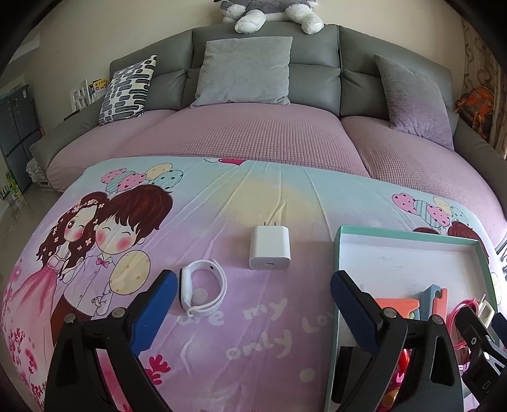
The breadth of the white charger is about 0.04 m.
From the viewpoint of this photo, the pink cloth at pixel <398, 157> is 0.39 m away.
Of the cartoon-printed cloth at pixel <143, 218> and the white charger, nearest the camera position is the white charger.
